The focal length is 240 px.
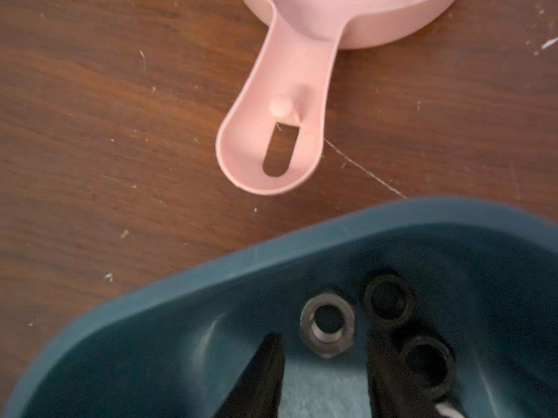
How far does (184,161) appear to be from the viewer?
0.486 feet

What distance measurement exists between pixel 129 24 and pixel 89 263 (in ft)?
0.451

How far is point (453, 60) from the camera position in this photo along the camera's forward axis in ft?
0.375

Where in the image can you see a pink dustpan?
[282,140]

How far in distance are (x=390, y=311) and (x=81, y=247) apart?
6.79 inches

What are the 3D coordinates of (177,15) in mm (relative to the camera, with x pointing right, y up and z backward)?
(-60, 110, -160)

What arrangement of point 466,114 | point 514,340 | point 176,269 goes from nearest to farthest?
point 514,340 → point 466,114 → point 176,269

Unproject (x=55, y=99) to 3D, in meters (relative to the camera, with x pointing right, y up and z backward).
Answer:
(-0.136, 0.063, -0.175)

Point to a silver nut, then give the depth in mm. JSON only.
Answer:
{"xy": [327, 326], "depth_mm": 110}

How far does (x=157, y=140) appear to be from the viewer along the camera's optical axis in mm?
154

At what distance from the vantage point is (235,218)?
0.445ft

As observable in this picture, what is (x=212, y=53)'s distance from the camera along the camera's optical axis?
15.1cm

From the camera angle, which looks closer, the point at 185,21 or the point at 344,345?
the point at 344,345

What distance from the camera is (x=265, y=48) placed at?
108 millimetres

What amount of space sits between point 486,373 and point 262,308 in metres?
0.105

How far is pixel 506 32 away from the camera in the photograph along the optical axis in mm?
109

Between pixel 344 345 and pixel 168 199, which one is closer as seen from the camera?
pixel 344 345

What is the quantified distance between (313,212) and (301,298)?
0.133 ft

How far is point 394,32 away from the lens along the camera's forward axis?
0.373 feet
